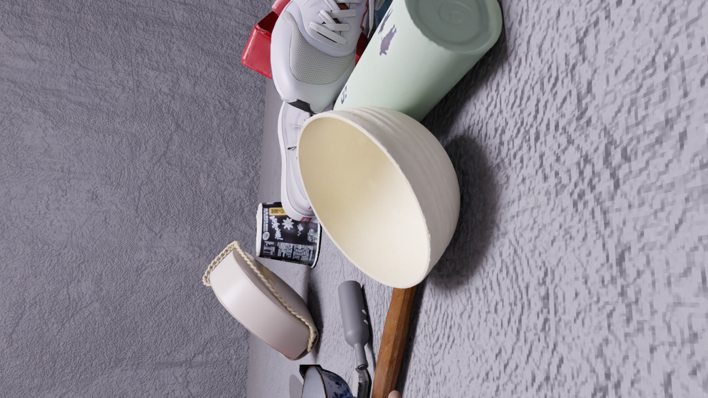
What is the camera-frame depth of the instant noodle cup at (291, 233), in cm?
97.5
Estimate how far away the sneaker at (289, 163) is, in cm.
83.1
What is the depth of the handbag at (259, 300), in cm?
91.3
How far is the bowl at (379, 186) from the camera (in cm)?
40.7
